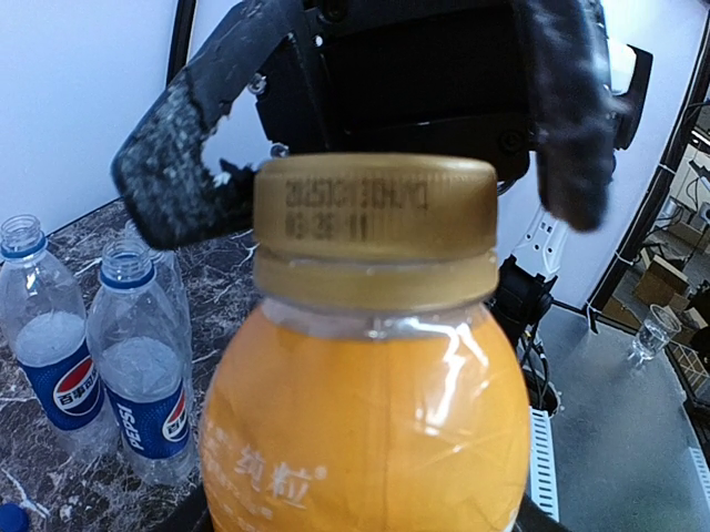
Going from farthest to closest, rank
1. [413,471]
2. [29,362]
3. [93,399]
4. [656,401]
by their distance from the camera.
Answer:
[656,401]
[93,399]
[29,362]
[413,471]

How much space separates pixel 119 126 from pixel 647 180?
1.04 m

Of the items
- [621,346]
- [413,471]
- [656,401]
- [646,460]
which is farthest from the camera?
[621,346]

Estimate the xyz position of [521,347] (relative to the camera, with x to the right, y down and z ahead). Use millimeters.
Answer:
(261, 118, 516)

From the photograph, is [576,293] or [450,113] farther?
[576,293]

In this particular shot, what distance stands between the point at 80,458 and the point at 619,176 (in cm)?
89.8

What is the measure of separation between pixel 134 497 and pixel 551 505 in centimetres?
9.3

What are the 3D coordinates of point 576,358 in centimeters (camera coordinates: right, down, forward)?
(40.8, 16.1, 57.8)

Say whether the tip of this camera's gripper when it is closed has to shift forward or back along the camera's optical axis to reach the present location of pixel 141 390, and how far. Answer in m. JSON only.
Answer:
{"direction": "forward", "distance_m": 0.103}

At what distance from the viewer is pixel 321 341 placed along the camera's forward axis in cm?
5.7

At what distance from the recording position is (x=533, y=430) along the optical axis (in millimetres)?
420

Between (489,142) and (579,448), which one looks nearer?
(489,142)

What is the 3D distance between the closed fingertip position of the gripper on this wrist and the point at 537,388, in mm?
500

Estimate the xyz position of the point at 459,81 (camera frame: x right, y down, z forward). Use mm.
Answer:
(32, -52, 94)

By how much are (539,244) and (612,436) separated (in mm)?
319

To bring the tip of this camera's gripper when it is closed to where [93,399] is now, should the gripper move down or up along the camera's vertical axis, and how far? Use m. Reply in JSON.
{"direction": "down", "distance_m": 0.049}

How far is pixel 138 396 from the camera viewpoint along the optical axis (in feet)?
0.65

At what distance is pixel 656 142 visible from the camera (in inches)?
20.49

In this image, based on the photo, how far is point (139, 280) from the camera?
17.6cm

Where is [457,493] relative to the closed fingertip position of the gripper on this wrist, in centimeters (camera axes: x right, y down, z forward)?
(1.6, -1.7, -4.0)

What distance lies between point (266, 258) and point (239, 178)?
0.65 inches

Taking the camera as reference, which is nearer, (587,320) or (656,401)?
(656,401)

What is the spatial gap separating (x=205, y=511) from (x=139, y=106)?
0.82 metres

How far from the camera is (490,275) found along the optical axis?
0.207 feet

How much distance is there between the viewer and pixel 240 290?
0.54m

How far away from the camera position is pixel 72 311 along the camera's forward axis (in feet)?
0.67

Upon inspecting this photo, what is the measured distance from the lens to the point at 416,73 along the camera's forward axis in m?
0.10
